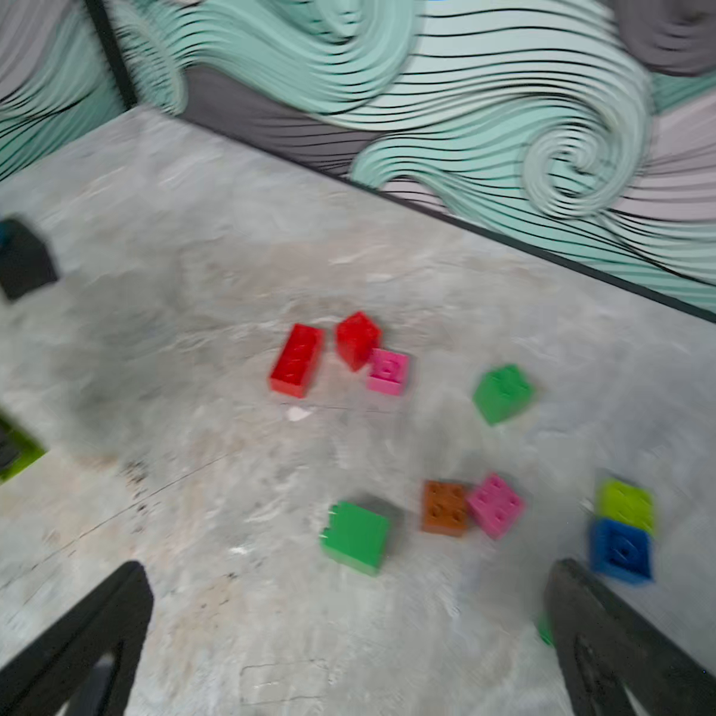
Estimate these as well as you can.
<question>Would the long red brick located at (x=297, y=360) remain out ahead of the end effector after it moves 0.65 metres forward? (yes/no)</question>
<answer>no</answer>
<question>How far left or right should I steer the arm to line up with the long red brick located at (x=297, y=360)?</question>
<answer>0.04 metres left</answer>
